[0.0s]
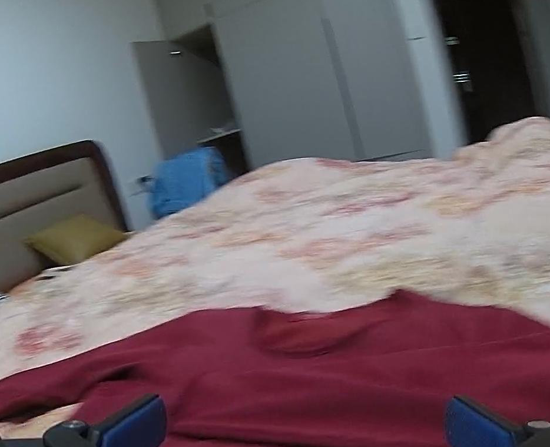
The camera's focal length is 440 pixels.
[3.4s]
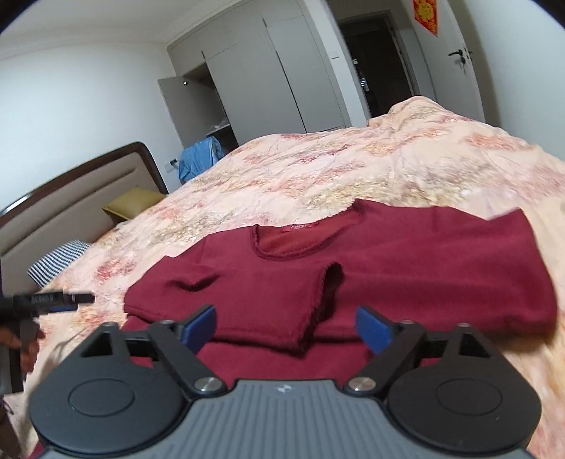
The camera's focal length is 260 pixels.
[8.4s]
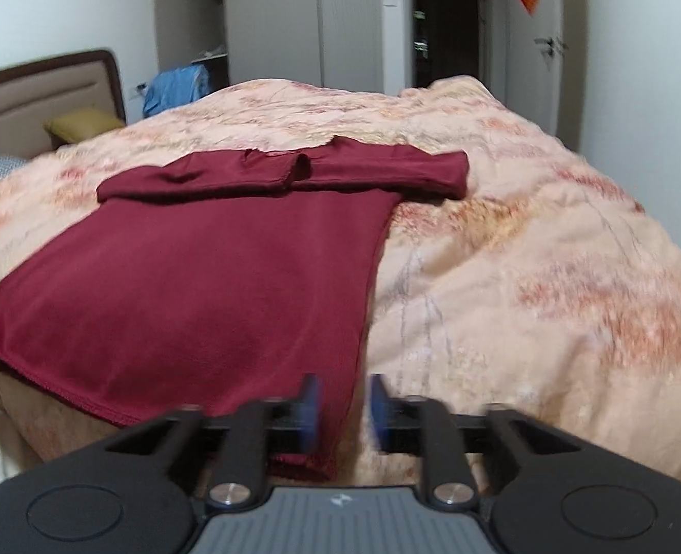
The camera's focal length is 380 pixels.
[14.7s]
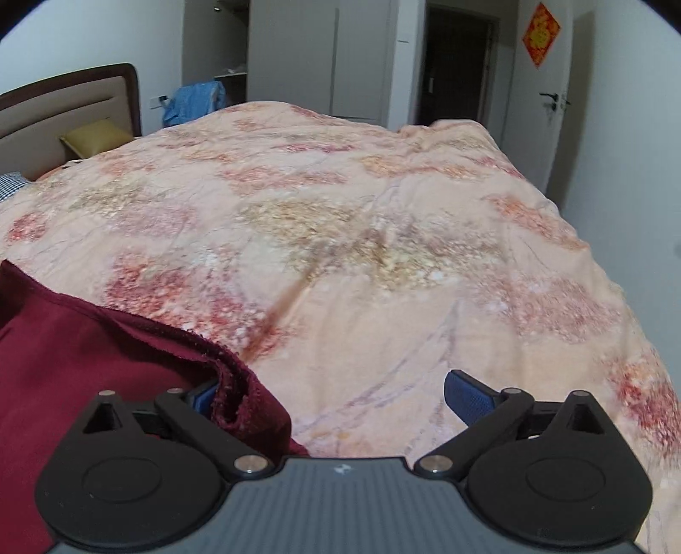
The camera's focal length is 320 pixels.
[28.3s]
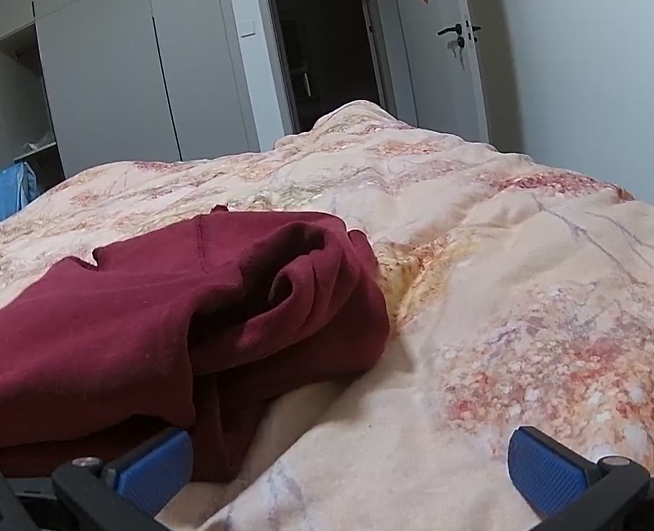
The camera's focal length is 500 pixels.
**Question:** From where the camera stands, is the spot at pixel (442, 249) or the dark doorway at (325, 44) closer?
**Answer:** The spot at pixel (442, 249)

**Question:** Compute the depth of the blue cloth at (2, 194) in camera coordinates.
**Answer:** 7.8 feet

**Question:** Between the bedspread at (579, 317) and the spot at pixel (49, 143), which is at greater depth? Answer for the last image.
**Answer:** The spot at pixel (49, 143)

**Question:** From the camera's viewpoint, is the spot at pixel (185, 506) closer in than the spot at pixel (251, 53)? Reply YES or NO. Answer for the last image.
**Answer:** YES

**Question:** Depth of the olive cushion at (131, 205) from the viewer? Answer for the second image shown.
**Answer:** 5.2 feet

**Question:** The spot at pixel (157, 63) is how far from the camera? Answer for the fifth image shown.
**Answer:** 8.8 feet

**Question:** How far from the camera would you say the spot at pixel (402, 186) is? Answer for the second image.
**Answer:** 1.3 feet

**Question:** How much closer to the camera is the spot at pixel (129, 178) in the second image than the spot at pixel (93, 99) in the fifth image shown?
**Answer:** 3.1 feet

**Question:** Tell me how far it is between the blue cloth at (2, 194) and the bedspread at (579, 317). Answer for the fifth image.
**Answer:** 9.8 feet

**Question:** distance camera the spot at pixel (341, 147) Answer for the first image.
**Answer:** 9.4 feet

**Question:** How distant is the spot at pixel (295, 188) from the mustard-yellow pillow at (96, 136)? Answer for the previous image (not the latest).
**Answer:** 5.3 feet

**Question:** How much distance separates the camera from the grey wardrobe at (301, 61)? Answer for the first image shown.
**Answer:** 9.2 feet

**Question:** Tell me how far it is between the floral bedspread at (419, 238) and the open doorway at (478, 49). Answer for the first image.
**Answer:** 12.5 feet

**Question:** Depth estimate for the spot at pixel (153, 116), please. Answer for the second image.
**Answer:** 7.5 feet

